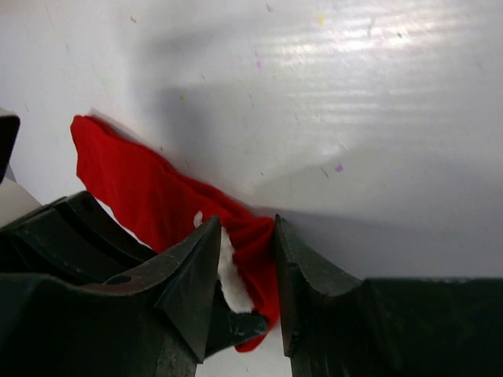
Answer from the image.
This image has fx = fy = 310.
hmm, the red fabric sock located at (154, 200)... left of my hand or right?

left

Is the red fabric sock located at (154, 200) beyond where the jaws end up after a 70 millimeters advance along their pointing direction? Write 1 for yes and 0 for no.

0

